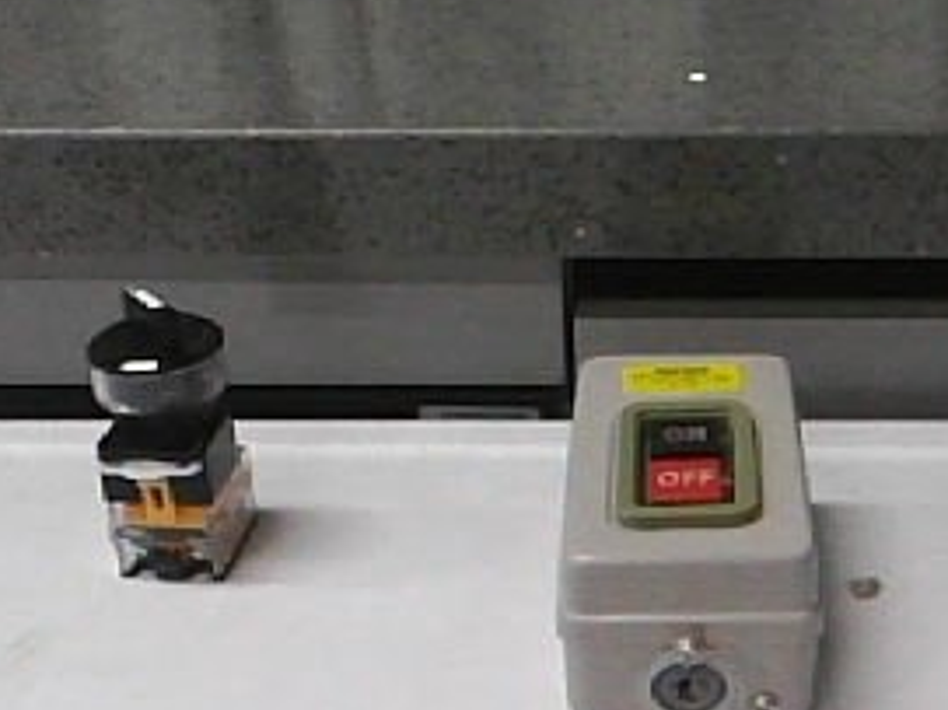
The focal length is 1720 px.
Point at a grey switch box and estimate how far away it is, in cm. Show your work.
Location: (690, 568)
Endpoints: (561, 543), (813, 543)
Size in pixels = 813 - 561 = 252 px
Physical size ≈ 5.6 cm
Depth = focal length * physical size / size in pixels = 1720 * 5.6 / 252 = 38.2 cm
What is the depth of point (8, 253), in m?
0.510
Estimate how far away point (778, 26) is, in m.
0.573
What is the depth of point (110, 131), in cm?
49.3
